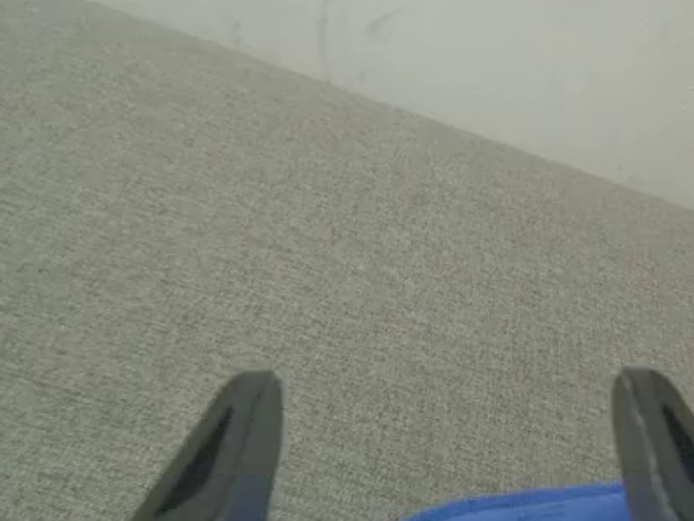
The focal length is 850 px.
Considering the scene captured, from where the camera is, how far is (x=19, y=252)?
0.273 meters

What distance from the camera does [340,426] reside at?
0.235m

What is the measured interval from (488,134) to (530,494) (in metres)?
0.407

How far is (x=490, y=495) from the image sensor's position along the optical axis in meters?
0.215

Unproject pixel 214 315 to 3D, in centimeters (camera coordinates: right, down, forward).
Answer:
(-3.9, 1.7, 26.4)

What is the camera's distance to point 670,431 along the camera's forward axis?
0.293ft

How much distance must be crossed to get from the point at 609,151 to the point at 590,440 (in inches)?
14.59

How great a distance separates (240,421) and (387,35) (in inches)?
20.25

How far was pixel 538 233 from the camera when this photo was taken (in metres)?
0.356

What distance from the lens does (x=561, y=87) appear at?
1.854 ft

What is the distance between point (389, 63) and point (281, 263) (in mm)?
331

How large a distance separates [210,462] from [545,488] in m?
0.154

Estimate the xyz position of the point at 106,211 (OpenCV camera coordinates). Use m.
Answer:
(-0.078, -0.015, 0.299)

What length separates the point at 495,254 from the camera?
32.9cm

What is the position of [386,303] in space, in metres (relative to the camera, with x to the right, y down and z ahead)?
(0.013, 0.015, 0.285)

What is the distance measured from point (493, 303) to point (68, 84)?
0.201m

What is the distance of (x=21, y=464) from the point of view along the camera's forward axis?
0.211 m

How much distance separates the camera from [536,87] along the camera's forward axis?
0.570m
